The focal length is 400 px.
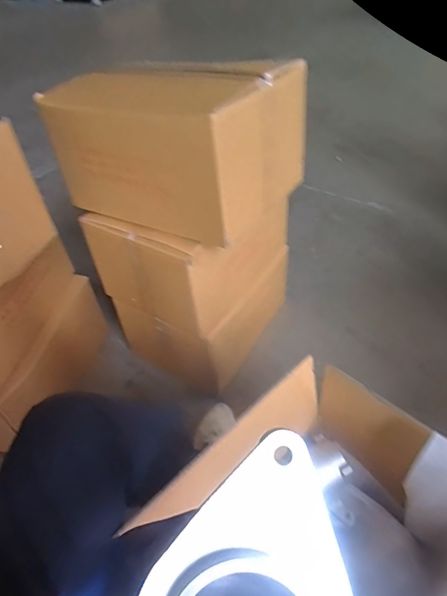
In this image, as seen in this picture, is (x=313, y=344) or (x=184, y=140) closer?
(x=184, y=140)

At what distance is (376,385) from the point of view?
2.976ft

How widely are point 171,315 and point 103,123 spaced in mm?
369

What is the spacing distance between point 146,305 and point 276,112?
0.448 m

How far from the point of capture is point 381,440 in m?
0.592

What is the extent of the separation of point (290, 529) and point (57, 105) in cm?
69.6

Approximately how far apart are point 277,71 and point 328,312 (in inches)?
26.09

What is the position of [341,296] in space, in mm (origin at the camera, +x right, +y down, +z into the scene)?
(338, -4, 1156)

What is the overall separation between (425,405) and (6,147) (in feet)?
2.950

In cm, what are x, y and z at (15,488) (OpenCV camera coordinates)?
(-21.4, 19.6, 41.7)

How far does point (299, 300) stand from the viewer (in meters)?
1.113

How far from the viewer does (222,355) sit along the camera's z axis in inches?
35.10

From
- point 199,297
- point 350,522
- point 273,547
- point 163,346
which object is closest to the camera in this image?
point 273,547

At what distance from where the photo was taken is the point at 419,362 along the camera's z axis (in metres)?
0.958

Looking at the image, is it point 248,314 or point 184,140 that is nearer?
point 184,140

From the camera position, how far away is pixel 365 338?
1.033 metres

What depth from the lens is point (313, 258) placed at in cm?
126.0

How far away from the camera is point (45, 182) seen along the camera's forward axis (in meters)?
1.489

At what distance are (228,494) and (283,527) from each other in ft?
0.098

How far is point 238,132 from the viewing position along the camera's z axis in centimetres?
56.4

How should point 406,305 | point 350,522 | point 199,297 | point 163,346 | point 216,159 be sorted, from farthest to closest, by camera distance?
1. point 406,305
2. point 163,346
3. point 199,297
4. point 350,522
5. point 216,159

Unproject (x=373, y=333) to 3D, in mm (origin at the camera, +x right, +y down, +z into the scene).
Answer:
(389, 93, 1050)

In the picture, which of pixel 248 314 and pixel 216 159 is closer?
pixel 216 159
